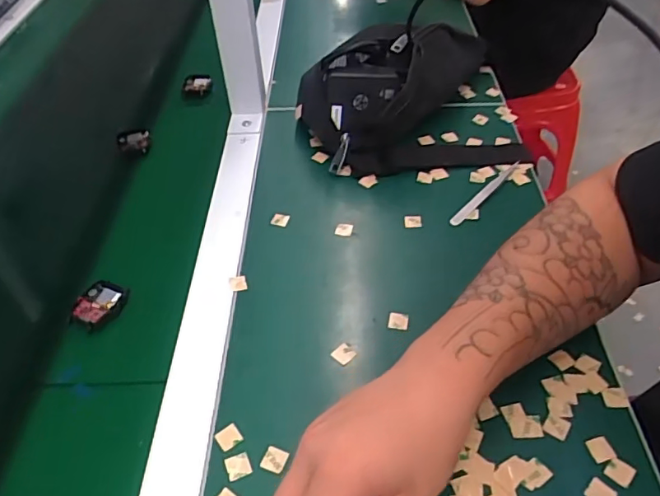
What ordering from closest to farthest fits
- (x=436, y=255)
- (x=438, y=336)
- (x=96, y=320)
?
(x=438, y=336), (x=96, y=320), (x=436, y=255)

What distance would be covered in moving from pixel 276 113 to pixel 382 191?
0.21m

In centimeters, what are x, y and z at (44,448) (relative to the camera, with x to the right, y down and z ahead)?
(-20.0, 14.0, 37.5)

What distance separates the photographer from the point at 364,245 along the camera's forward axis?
50.9 cm

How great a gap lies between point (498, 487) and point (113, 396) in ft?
0.93

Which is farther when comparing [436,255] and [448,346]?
[436,255]

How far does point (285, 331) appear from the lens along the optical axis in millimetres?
441

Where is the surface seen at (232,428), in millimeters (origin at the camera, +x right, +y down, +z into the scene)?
(-69, 128, 380)

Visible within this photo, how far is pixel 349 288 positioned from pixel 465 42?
15.75 inches

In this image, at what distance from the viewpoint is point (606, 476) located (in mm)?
355

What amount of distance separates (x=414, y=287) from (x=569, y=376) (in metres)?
0.14

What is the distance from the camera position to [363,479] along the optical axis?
267mm

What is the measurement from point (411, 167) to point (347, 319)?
213 millimetres

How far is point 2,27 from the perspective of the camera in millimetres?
928

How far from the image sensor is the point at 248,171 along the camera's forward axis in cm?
60.2

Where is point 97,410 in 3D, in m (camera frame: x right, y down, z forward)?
(-0.172, 0.120, 0.397)

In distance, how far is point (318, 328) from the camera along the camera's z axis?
0.44 meters

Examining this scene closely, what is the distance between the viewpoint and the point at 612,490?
34.9 cm

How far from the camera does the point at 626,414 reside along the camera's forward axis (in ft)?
1.27

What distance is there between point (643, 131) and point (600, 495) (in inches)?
71.54

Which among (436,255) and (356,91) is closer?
(436,255)

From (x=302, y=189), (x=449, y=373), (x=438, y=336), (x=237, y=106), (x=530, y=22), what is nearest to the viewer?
(x=449, y=373)

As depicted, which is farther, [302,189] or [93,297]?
[302,189]
